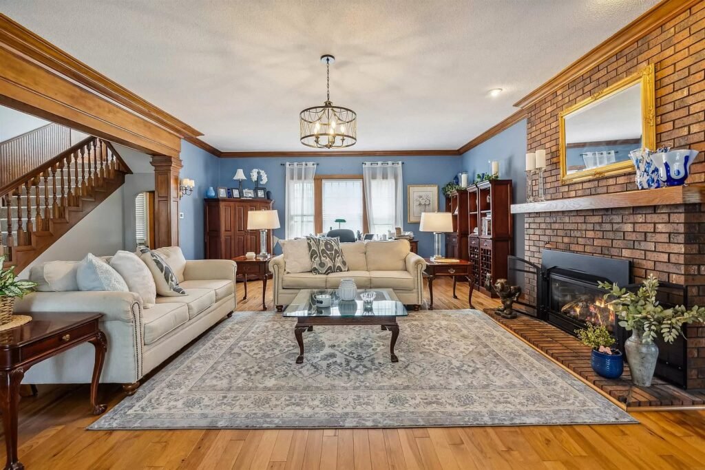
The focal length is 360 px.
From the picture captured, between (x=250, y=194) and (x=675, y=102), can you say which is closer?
(x=675, y=102)

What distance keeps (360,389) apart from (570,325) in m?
2.23

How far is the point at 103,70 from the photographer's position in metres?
3.43

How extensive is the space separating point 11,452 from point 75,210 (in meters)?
4.81

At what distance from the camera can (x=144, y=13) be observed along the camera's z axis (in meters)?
2.52

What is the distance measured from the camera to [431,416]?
2.10 meters

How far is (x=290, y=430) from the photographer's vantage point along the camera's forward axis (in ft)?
6.55

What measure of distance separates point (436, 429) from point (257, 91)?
12.1 ft

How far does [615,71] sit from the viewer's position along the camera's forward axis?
3078 millimetres

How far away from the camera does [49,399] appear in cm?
239

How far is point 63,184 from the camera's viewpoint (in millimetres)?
5281

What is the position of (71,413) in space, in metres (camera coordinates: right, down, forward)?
(-1.74, 1.10, 2.21)

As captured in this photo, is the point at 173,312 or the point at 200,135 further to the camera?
the point at 200,135

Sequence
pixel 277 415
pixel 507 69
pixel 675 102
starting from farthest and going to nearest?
pixel 507 69 > pixel 675 102 > pixel 277 415

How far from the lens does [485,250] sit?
5465mm

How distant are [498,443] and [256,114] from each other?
4552 mm

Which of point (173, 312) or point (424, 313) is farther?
point (424, 313)

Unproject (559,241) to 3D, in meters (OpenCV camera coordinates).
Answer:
(2.20, 0.07, 3.81)

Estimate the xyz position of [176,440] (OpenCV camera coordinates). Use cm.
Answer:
(-94, 110, 192)

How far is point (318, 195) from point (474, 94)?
408 cm

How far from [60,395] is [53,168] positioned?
13.0 ft

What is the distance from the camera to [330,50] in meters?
3.07

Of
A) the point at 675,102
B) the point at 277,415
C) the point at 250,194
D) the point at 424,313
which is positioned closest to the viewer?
the point at 277,415
